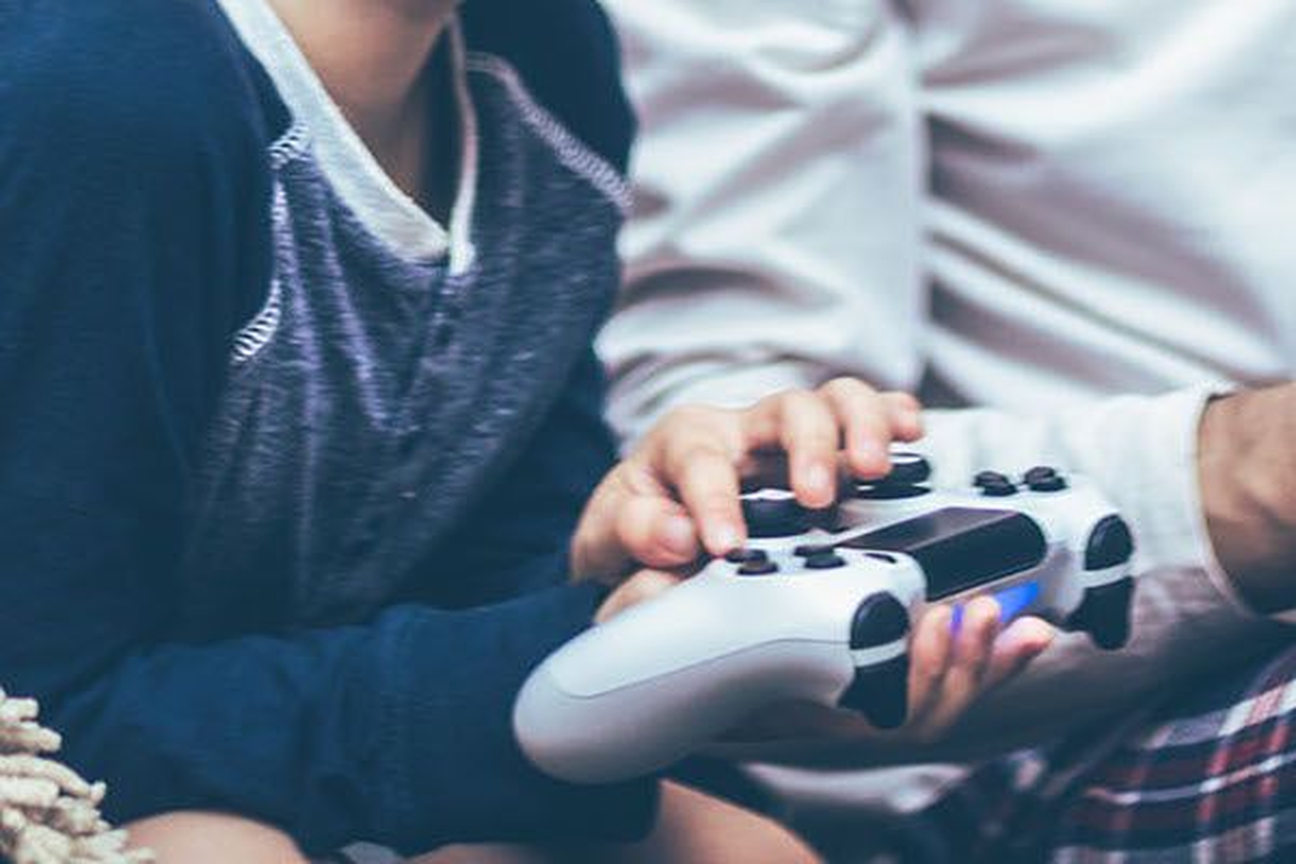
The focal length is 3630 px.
**Question:** Guess the length of the white game controller.
**Answer:** 6.2 inches

**Question:** What is the longest measurement of the controller touchpad?
**Answer:** 2.0 inches

